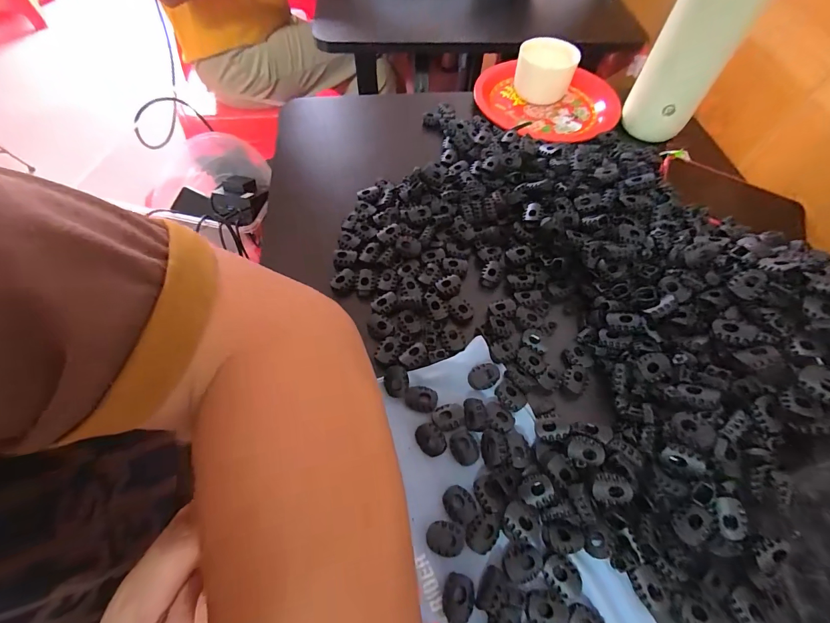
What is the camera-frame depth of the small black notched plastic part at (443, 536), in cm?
22.0
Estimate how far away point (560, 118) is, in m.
0.442
